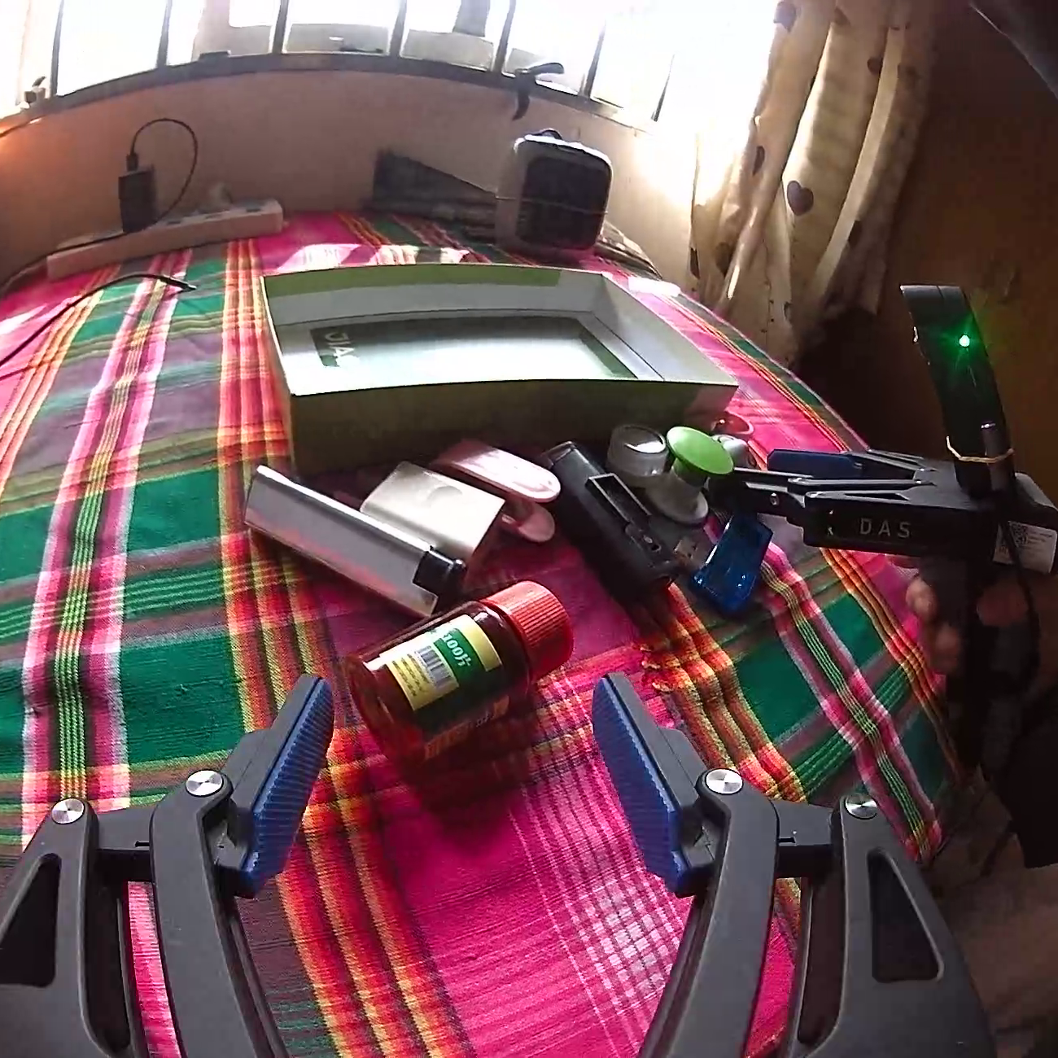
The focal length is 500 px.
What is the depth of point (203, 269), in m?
0.327
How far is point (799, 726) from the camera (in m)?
0.149
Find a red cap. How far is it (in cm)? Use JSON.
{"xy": [526, 604], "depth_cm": 12.8}
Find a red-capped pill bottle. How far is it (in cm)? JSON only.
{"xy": [450, 674], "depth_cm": 11.1}
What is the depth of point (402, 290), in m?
0.281
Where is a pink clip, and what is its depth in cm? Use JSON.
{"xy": [518, 479], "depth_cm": 17.2}
